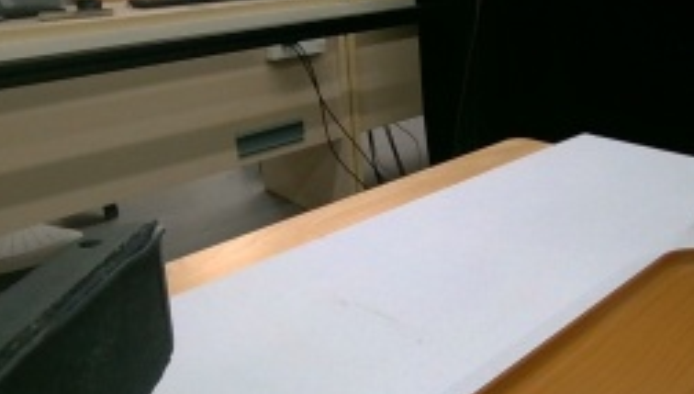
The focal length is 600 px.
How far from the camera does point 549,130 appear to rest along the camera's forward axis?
1453mm

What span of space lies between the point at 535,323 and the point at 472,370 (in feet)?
0.208

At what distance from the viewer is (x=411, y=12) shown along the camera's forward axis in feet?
4.736

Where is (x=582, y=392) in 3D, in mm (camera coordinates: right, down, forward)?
(124, 103, 304)

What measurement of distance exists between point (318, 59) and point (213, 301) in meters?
1.291

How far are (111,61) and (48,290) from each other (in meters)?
1.075

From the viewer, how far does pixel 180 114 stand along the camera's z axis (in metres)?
1.472

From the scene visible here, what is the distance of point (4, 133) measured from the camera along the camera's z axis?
1.266 metres

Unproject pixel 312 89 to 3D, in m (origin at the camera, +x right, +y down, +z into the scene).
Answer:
(-0.091, -0.297, 1.663)

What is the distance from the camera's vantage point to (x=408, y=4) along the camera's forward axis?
145.7 cm

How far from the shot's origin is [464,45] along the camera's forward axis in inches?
59.21

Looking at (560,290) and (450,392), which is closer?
(450,392)

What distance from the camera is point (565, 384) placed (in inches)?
12.25

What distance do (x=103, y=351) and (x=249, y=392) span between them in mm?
276

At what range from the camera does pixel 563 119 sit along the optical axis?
55.19 inches

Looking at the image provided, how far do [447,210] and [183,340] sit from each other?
0.261m

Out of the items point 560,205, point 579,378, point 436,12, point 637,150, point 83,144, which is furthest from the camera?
point 436,12

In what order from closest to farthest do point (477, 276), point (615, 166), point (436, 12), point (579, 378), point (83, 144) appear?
point (579, 378) < point (477, 276) < point (615, 166) < point (83, 144) < point (436, 12)

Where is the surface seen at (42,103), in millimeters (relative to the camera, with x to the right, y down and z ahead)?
(-631, -195, 1286)

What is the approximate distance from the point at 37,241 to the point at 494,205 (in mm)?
1617

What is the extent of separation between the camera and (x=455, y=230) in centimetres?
50.3

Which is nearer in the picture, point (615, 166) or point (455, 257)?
point (455, 257)

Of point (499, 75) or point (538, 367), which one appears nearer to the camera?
point (538, 367)
